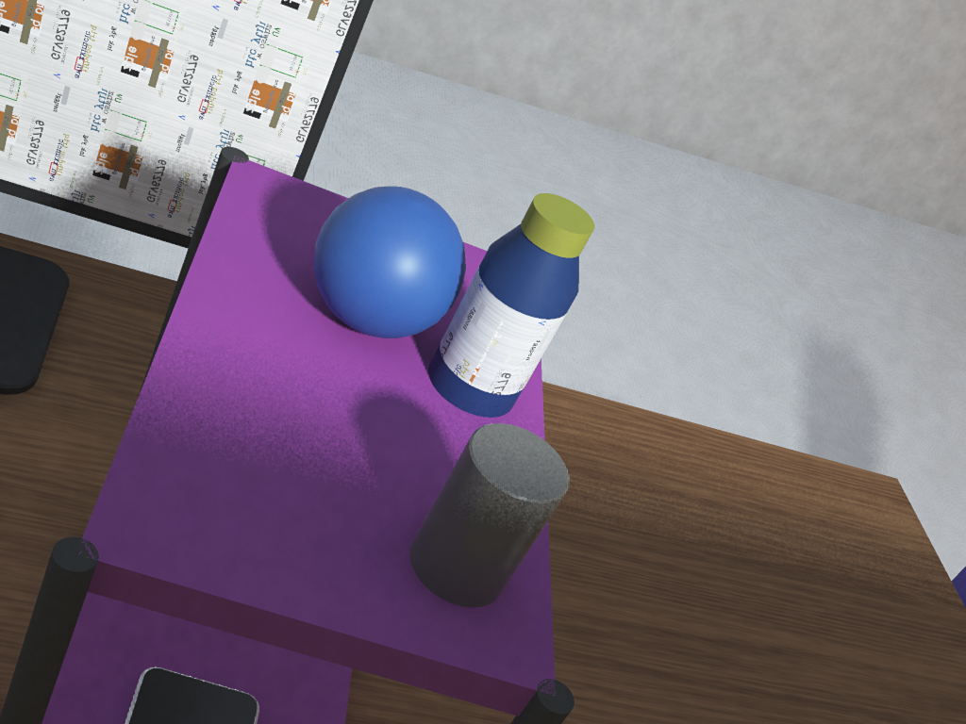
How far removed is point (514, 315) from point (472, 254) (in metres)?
0.16

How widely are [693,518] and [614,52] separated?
8.111 ft

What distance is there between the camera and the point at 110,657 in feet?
2.44

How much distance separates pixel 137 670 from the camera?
0.74 m

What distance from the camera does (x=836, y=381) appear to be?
2903 millimetres

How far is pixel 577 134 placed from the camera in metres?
3.42

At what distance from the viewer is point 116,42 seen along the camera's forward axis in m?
0.81

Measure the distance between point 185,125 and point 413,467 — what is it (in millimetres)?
434

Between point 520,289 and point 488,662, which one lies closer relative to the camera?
point 488,662

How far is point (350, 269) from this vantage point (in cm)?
54.1

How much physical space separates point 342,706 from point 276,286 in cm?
32.9

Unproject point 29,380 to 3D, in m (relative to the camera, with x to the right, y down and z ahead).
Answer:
(-0.338, 0.014, 0.902)

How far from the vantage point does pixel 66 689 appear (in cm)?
71.3

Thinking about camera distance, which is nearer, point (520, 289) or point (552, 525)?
point (520, 289)

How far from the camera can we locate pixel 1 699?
0.71 metres

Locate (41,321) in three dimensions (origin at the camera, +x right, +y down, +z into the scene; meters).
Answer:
(-0.348, -0.032, 0.956)
